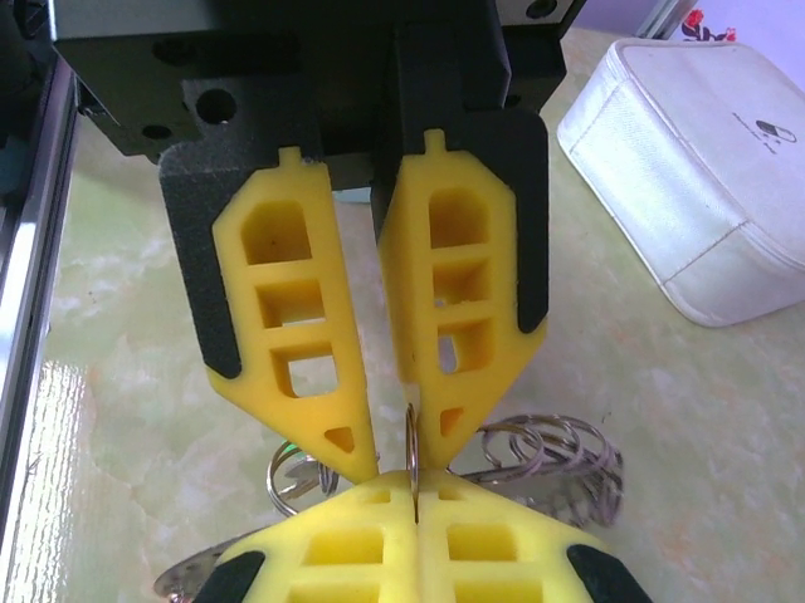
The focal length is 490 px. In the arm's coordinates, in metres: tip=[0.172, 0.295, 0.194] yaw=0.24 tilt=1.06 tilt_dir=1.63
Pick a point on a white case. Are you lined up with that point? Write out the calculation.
White case: at (705, 163)
Going straight down, the gripper lands at: (305, 578)
Offset right in the image ≈ 0.264 m
Offset up in the image ≈ 0.271 m
Image right, in the arm's axes = (cos(yaw), sin(yaw)) = (cos(0.24), sin(0.24)) = (0.971, 0.238)
Image up, in the arm's axes = (-sin(yaw), cos(yaw)) = (-0.238, 0.971)
Move = offset right × image right + offset up × image up = 0.264 × (0.971, 0.238) + 0.271 × (-0.238, 0.971) = (0.192, 0.326) m
Target = tip + move = (0.172, 0.295) + (0.192, 0.326) = (0.364, 0.621) m
Length of the move = √(0.192² + 0.326²) = 0.378 m
Lined up (within 0.02 m)? 0.378 ≥ 0.02, so no
